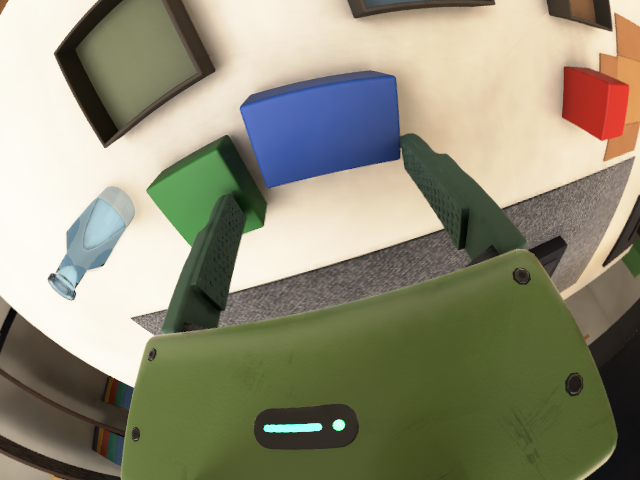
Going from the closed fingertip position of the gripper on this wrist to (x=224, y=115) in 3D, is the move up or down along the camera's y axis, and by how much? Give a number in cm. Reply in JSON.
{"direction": "up", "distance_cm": 4.7}

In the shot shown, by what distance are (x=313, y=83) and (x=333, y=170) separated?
0.163 ft

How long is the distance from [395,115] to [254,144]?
2.97 inches

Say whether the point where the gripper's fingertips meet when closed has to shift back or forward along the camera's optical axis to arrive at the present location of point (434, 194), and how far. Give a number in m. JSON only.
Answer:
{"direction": "back", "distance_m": 0.045}

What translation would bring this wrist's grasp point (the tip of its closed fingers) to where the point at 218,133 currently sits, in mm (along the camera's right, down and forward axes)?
(-68, -37, 9)

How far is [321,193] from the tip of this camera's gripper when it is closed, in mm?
51

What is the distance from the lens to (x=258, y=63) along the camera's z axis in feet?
0.405

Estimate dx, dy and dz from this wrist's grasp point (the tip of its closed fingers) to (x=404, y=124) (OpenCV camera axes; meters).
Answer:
(0.062, -0.046, 0.016)

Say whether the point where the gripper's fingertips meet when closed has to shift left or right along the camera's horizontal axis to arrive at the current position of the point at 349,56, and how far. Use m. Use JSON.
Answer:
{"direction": "right", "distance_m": 0.020}

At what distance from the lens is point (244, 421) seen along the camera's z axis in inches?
1.46

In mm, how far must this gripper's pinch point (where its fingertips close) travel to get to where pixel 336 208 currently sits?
65

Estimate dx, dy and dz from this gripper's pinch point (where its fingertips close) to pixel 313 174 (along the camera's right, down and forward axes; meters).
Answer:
(-0.002, -0.001, -0.007)

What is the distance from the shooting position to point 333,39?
0.117 m

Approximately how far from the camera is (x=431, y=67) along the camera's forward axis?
12.9cm

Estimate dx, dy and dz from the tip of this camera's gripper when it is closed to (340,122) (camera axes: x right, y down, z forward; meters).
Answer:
(0.012, -0.024, -0.025)

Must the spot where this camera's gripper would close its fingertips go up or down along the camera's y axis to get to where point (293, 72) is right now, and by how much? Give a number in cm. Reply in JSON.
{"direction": "up", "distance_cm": 6.8}

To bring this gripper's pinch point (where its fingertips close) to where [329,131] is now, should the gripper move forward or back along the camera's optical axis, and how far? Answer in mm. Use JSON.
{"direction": "back", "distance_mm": 22}

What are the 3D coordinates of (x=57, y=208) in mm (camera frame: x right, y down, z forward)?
(-285, -34, 161)

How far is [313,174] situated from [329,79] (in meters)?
0.055

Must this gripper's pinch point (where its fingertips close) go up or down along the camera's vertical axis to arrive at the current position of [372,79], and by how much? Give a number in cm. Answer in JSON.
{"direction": "up", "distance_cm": 4.3}
